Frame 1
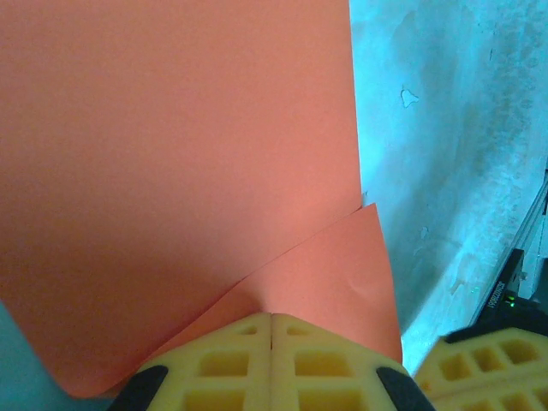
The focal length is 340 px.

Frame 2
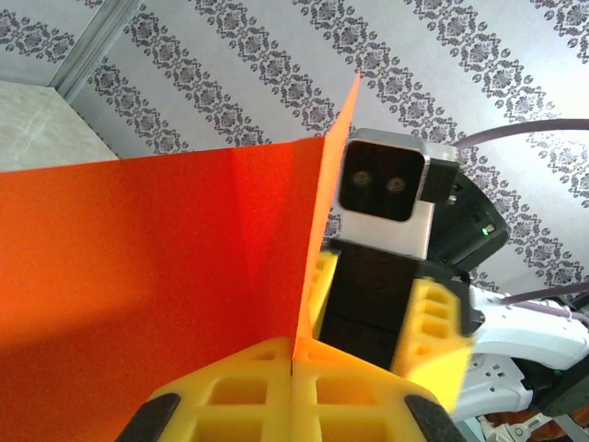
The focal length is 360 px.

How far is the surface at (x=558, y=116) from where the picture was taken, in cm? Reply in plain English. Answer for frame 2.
The distance from the camera to the surface at (x=558, y=116) is 61.7 centimeters.
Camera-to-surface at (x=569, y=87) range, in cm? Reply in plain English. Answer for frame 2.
Seen from the camera, the surface at (x=569, y=87) lies at a depth of 60.5 centimeters.
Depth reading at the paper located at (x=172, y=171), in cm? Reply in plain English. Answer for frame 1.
The range from the camera to the paper located at (x=172, y=171) is 6.7 centimeters.
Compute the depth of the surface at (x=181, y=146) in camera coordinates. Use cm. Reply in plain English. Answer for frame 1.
Measured from the camera, the surface at (x=181, y=146) is 6.8 centimeters away.
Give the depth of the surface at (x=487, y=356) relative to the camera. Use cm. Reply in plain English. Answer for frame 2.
The range from the camera to the surface at (x=487, y=356) is 44.7 centimeters.
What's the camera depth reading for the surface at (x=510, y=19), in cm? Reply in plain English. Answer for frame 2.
As far as I can tell, the surface at (x=510, y=19) is 59.7 centimeters from the camera.
